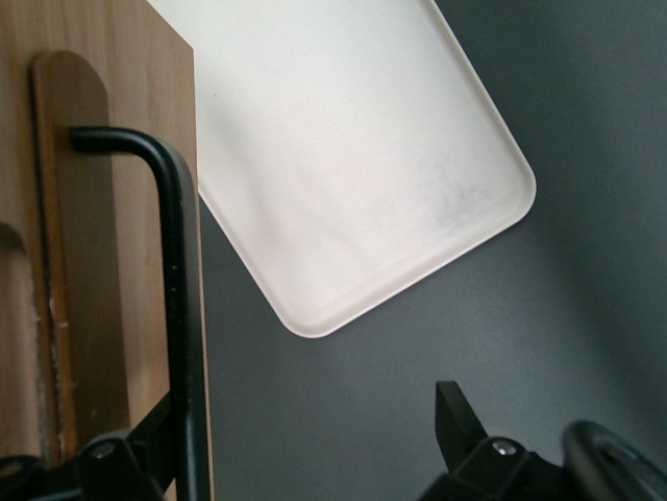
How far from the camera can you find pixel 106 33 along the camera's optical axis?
144 millimetres

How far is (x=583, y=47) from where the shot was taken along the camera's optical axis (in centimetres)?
35.2

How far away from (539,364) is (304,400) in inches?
9.19

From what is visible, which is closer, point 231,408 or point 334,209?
point 334,209

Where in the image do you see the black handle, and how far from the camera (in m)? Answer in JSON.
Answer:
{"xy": [172, 303], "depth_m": 0.117}

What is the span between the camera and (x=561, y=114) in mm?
359

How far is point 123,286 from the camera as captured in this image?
14.7cm

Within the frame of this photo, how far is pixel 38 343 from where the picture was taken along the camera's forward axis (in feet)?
0.367

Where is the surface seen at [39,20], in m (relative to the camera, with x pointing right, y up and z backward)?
(-0.087, 0.067, -0.116)

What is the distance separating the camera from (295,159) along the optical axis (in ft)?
1.226

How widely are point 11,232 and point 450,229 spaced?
0.332m

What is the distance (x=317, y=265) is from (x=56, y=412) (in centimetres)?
27.8

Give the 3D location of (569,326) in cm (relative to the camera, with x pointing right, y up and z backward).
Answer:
(22.2, -7.2, -38.3)

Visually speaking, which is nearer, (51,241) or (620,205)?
(51,241)

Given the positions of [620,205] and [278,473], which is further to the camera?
[278,473]

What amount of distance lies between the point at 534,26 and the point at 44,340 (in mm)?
415

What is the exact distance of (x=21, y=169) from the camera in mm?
108

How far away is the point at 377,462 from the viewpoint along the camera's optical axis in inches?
16.10
